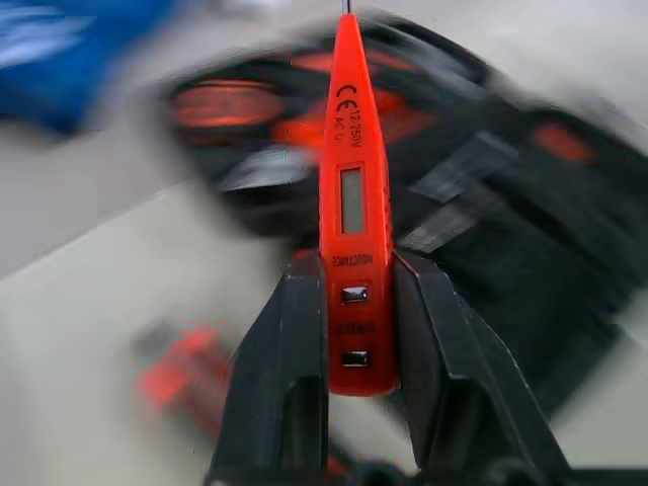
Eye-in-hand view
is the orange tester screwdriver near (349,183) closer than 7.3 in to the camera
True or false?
True
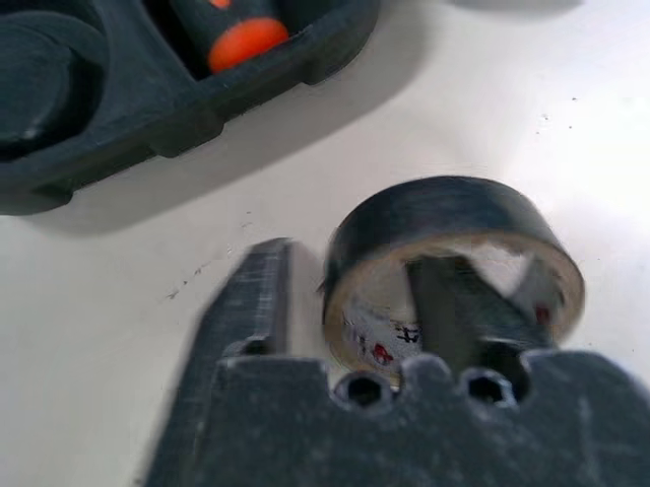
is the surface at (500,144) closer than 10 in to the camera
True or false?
True
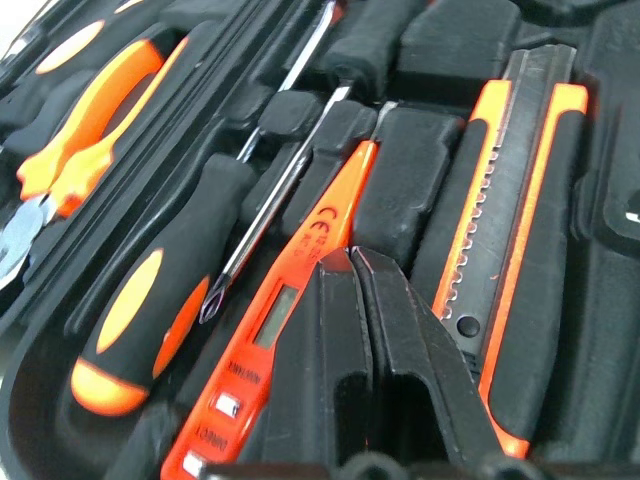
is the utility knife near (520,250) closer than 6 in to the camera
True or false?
True
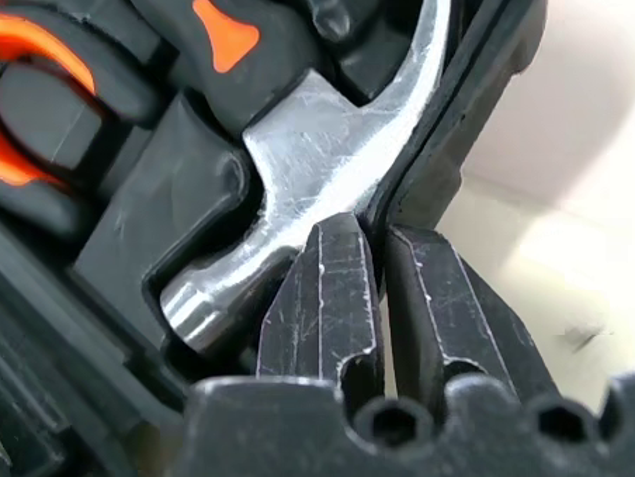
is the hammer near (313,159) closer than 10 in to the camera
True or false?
True
